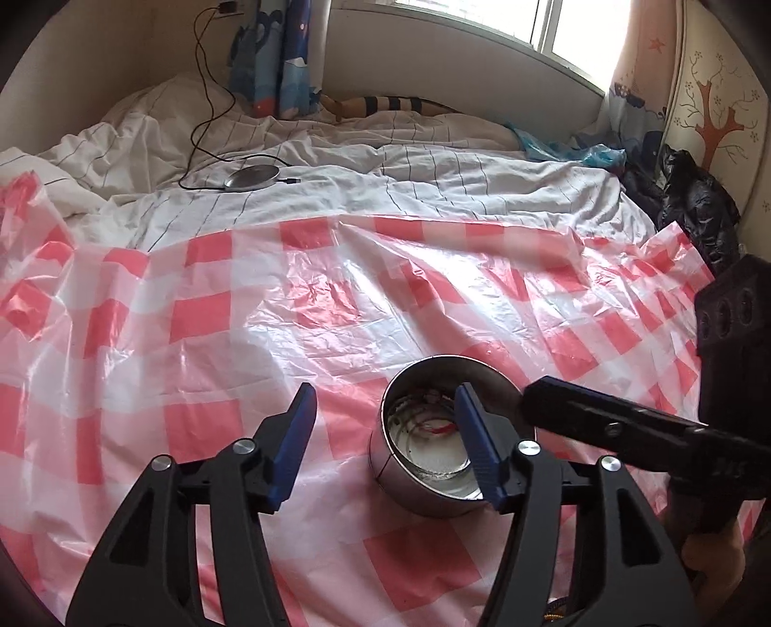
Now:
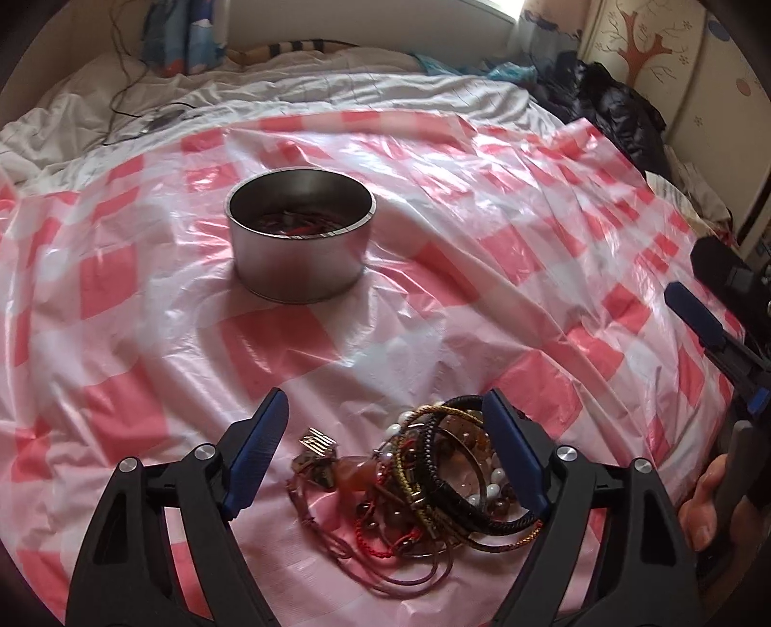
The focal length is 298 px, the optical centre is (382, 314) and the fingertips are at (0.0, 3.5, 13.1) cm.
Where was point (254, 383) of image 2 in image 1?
[404, 602]
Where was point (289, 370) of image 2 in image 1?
[437, 592]
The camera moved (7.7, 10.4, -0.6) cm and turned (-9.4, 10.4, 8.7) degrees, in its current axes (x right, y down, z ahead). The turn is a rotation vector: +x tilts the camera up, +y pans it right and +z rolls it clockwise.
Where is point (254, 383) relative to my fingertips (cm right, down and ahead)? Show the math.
Match in image 1: (404, 602)
Lens distortion: too large to triangulate
Depth: about 14.0 cm
Right of the camera: about -6.6 cm
Down from the camera: about 3.5 cm
From the fingertips = (right, down, depth) - fingertips = (-6.6, 3.5, 14.0) - (0.0, 3.5, 13.1) = (-6.6, 0.0, 0.9) cm
If I closed now, would that point be between the fingertips? no
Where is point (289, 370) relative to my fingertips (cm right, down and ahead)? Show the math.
Match in image 1: (437, 592)
Lens distortion: too large to triangulate
Depth: about 14.8 cm
Right of the camera: about -4.9 cm
Down from the camera: about 2.9 cm
From the fingertips = (right, down, depth) - fingertips = (-4.9, 2.9, 14.8) - (0.0, 3.5, 13.1) = (-4.9, -0.6, 1.7) cm
If I closed now, would that point be between the fingertips? no
